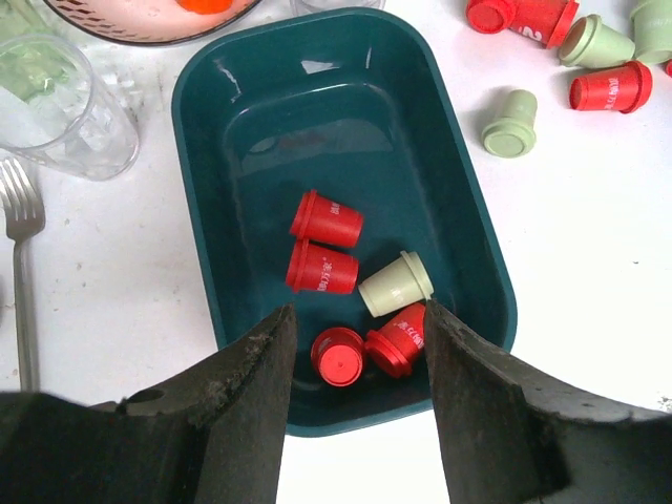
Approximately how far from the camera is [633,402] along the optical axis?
279mm

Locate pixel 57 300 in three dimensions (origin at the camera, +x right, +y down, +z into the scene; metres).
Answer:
(-0.200, 0.034, 0.291)

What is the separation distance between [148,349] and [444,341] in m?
0.241

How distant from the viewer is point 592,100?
29.3 cm

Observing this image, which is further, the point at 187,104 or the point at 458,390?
the point at 187,104

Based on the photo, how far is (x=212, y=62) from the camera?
0.259m

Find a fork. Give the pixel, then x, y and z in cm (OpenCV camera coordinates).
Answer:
(19, 269), at (-22.8, 1.1, 29.2)

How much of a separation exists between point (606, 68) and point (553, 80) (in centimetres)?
3.6

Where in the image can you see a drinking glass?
(57, 105)

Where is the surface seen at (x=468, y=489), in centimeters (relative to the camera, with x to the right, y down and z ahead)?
(3.0, 5.4, 9.3)

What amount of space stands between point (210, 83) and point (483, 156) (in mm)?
202

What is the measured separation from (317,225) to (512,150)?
0.152 metres

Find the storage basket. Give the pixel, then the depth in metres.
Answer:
[211,158], 0.282 metres

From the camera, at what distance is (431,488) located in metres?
0.269

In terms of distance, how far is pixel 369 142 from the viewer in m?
0.307

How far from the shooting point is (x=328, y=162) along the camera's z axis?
0.305 metres

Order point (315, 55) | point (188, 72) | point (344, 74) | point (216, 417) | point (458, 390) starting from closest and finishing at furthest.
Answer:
point (216, 417) < point (458, 390) < point (188, 72) < point (315, 55) < point (344, 74)

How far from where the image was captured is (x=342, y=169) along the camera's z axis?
30.4cm

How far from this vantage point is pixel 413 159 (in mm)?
303

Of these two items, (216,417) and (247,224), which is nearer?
(216,417)
